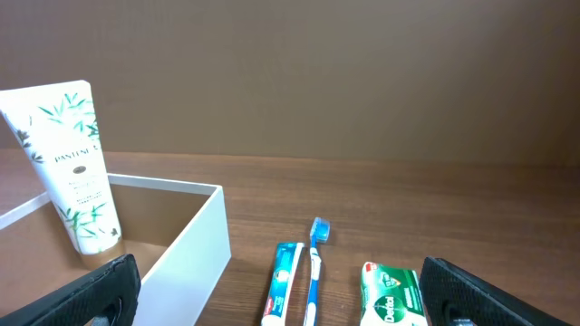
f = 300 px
Reaching the white Pantene bottle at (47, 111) means the fingers travel 22.8 cm to the left, 0.0 cm up and 19.7 cm forward.
